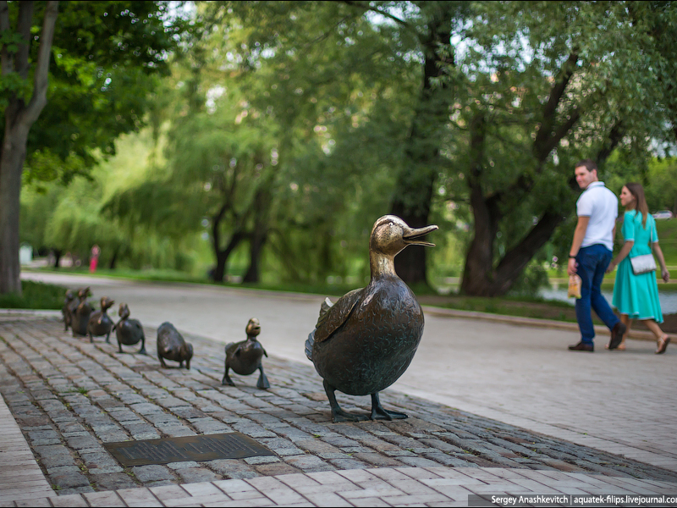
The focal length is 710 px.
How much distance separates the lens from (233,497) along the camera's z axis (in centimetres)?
344

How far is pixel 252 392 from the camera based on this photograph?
20.9 ft

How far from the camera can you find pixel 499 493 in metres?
3.59

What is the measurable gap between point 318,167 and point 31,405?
1536 cm

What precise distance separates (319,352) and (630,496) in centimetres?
219

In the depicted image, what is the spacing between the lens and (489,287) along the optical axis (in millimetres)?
19248

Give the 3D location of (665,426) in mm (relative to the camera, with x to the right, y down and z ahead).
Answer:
(2680, 1411, 5842)

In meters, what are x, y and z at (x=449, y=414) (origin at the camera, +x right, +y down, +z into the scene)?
(0.91, 1.32, 5.84)

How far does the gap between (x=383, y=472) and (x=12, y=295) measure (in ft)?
39.5

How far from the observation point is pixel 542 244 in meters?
18.8

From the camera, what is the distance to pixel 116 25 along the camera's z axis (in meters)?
15.5

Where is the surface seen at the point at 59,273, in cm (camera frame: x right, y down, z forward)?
(-1633, 116, 4136)

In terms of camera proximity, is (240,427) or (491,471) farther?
(240,427)

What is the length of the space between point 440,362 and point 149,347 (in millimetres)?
3791

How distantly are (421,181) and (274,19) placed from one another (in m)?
5.87

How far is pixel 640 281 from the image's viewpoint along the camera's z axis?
10.0 m

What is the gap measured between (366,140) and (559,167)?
5.01 m

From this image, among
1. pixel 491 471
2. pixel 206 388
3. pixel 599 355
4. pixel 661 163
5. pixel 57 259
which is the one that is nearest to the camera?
pixel 491 471

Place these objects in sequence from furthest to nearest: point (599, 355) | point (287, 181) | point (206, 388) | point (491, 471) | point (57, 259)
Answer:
1. point (57, 259)
2. point (287, 181)
3. point (599, 355)
4. point (206, 388)
5. point (491, 471)

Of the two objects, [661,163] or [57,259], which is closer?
[661,163]

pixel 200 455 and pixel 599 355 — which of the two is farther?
pixel 599 355

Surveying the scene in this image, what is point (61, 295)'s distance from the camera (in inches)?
626

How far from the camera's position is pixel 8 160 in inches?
545
